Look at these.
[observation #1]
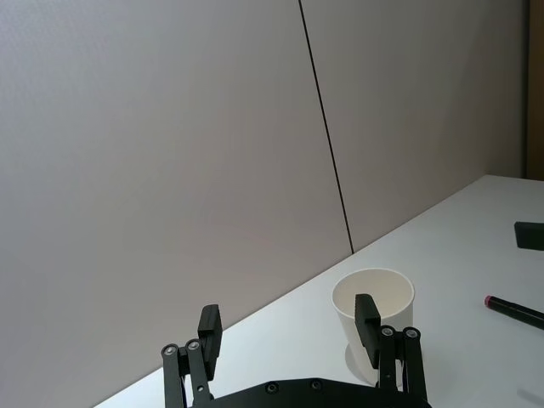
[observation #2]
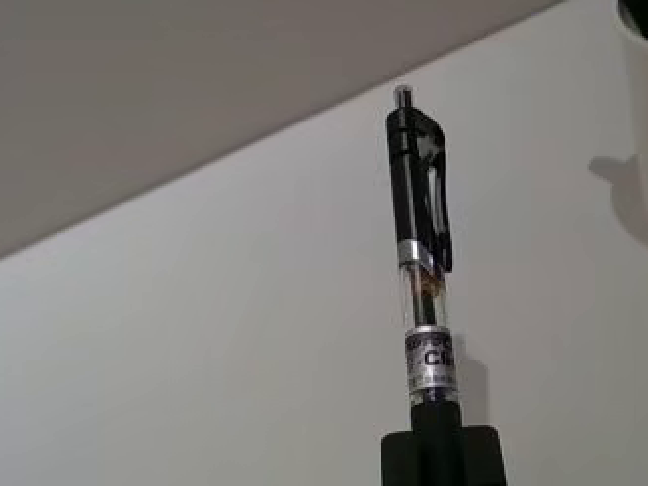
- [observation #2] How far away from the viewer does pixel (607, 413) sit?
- around 26.4 centimeters
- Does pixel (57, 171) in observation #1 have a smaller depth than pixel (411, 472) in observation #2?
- no
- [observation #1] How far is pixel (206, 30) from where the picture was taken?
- around 42.7 centimeters
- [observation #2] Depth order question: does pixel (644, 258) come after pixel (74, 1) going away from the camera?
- no
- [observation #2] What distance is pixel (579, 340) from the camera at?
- around 28.4 centimeters
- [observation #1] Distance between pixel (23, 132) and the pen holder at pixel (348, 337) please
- around 41.3 centimeters
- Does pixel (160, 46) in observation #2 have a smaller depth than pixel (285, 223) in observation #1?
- yes
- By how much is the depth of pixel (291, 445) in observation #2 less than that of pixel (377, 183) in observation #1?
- 34.7 centimeters
